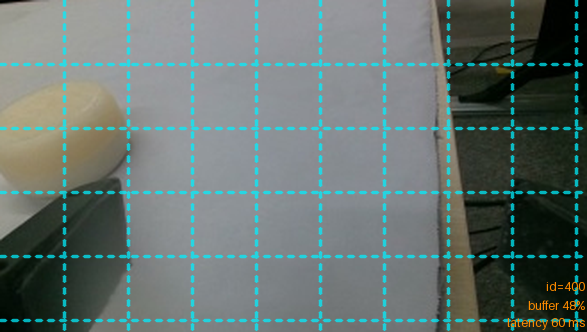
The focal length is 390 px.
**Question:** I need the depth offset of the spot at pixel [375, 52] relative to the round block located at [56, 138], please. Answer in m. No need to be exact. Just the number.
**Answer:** 0.08

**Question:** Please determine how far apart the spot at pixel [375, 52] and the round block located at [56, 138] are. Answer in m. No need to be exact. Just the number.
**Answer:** 0.19

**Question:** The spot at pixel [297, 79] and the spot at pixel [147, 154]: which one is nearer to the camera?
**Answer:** spot at pixel [147, 154]

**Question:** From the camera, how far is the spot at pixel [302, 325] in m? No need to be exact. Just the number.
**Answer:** 0.13

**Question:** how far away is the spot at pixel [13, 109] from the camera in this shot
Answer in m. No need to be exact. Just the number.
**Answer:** 0.20

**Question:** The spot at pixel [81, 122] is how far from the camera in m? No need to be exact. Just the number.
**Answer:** 0.18

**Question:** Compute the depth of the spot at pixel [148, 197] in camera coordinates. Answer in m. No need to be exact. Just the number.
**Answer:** 0.18

